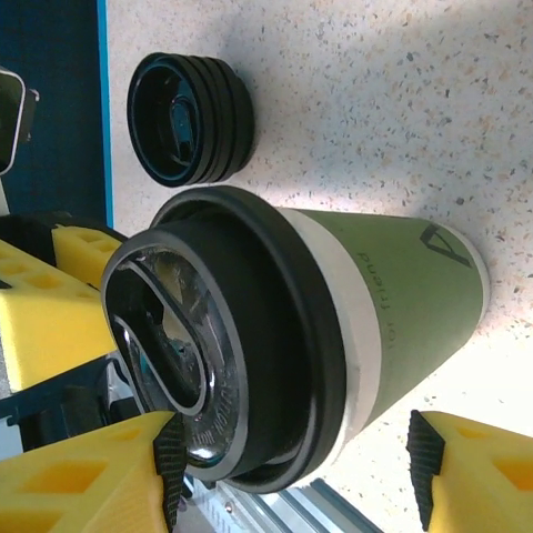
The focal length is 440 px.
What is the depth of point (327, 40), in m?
0.249
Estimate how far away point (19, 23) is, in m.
0.595
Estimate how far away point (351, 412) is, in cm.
10.5
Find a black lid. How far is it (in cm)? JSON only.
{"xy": [247, 358], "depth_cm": 9.0}
